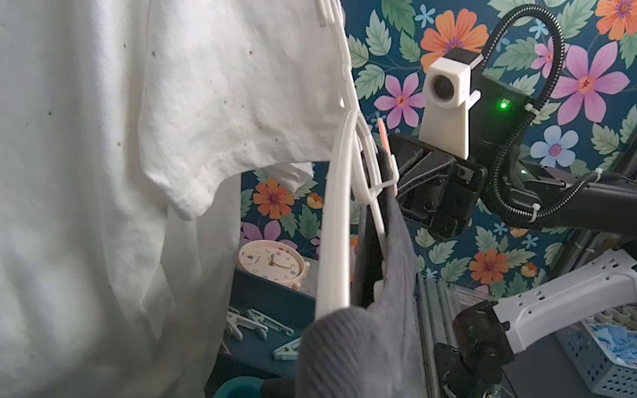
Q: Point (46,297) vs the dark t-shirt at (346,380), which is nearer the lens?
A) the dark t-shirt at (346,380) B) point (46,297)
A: A
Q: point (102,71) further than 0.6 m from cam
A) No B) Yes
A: A
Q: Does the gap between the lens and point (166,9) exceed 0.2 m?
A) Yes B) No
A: A
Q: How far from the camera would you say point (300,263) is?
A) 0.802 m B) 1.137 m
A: A
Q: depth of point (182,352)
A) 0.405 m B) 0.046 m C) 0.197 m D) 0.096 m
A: A
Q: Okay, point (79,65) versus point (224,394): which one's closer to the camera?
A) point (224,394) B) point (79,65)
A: B
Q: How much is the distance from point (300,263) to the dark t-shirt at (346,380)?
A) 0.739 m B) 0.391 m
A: A
